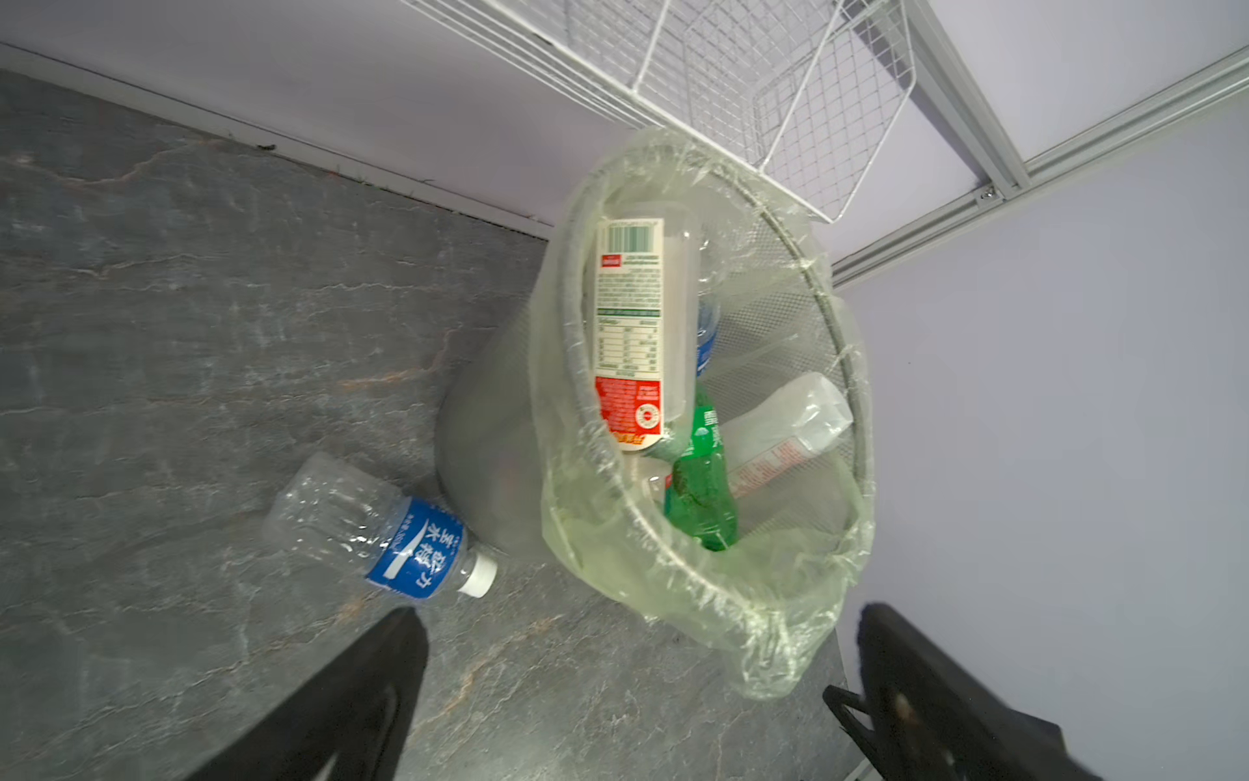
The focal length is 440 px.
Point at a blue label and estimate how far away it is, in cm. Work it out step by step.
Pixel: (410, 571)
Edges: (392, 537), (449, 571)
Apparent span = sqrt((449 - 392)**2 + (571 - 537)**2) = 66 px
Actual span ~ 4.7 cm
Depth = focal length * actual span / apparent span = 440 * 4.7 / 66 = 31.3 cm
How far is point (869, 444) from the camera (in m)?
0.32
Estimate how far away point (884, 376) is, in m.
0.72
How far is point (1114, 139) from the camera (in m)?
0.52
